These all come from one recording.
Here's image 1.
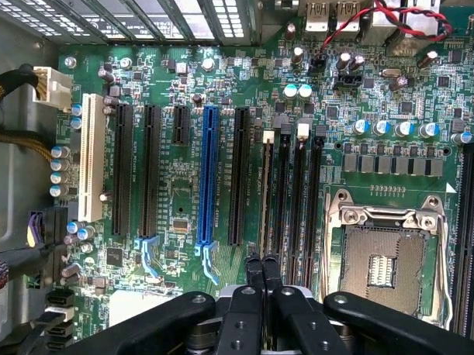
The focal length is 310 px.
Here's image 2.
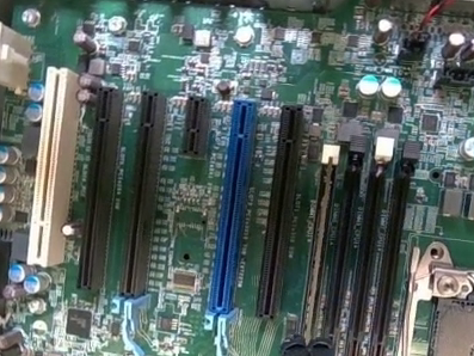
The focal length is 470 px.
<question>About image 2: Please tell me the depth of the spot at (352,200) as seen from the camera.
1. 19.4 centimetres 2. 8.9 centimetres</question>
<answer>1</answer>
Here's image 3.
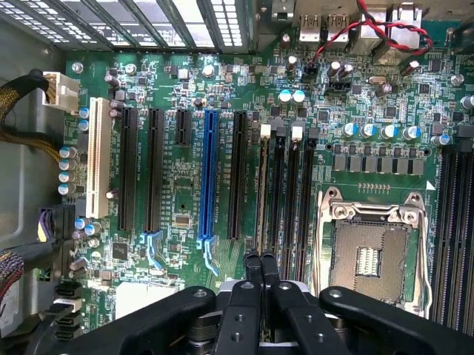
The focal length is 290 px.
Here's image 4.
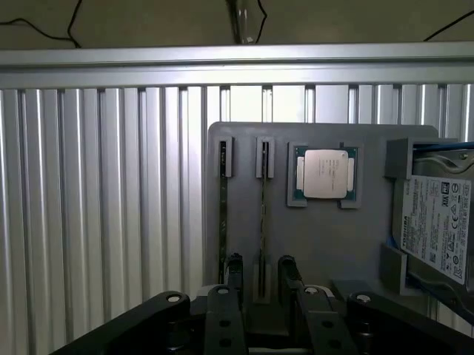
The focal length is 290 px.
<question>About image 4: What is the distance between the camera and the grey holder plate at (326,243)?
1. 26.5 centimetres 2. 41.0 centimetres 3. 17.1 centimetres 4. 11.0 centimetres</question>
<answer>1</answer>
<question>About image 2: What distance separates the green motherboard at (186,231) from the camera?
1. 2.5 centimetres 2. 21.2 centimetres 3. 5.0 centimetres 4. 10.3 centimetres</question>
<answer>2</answer>
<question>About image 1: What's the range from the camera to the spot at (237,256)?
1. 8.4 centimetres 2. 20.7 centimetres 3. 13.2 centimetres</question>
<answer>2</answer>
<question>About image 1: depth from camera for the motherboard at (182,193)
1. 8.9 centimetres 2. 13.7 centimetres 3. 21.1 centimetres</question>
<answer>3</answer>
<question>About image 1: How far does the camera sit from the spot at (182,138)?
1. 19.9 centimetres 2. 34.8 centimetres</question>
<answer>1</answer>
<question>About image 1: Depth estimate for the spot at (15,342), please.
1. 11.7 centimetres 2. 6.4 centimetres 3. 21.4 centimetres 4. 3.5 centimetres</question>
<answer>3</answer>
